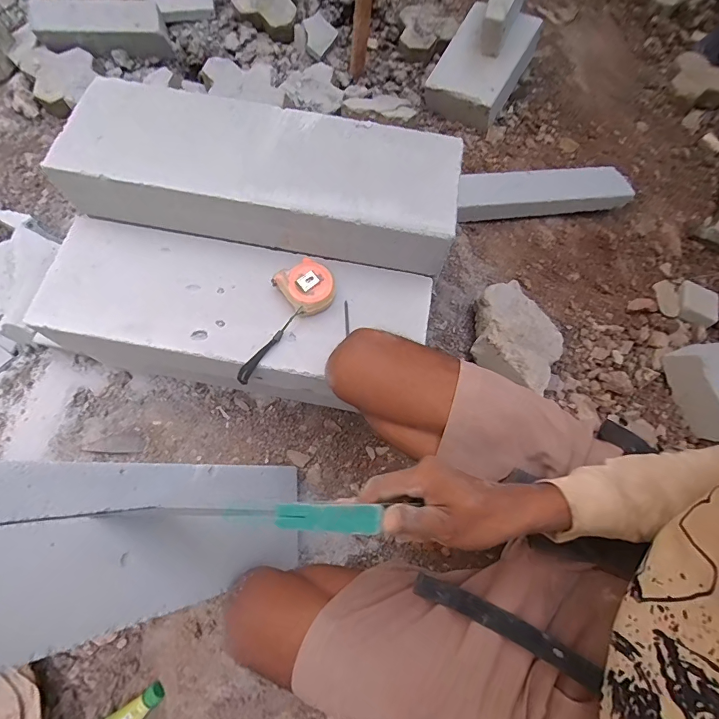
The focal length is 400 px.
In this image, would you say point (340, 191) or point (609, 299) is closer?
point (340, 191)

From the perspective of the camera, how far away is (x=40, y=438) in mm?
709

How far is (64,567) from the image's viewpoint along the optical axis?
34.3 cm

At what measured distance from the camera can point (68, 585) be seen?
344 mm

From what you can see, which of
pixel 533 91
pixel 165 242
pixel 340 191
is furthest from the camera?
pixel 533 91

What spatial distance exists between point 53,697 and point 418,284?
0.965 metres

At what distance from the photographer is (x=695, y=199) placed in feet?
3.655

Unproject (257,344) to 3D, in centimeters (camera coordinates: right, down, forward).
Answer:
(-15.0, -2.2, 59.3)

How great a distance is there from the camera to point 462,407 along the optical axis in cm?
44.3

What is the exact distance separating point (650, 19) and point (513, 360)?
150.1cm

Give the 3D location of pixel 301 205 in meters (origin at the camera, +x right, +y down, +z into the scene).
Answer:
(-0.082, -0.219, 0.570)

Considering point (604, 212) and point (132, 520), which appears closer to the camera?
point (132, 520)

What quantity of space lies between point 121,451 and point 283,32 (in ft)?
4.050

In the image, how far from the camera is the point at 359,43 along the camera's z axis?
1.096 meters

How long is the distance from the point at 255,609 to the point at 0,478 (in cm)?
29.2

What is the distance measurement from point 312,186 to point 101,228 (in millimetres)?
352

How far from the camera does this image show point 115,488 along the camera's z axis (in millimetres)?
393

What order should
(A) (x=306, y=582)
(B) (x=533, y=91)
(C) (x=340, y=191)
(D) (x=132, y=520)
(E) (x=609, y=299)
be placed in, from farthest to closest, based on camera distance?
(B) (x=533, y=91), (E) (x=609, y=299), (C) (x=340, y=191), (A) (x=306, y=582), (D) (x=132, y=520)

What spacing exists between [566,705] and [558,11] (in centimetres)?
189.3

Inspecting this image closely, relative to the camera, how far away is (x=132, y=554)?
1.308ft

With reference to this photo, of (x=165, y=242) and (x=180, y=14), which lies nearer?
(x=165, y=242)

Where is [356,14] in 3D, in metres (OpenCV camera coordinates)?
(-0.007, -0.898, 1.047)

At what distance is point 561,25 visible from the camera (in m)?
1.345
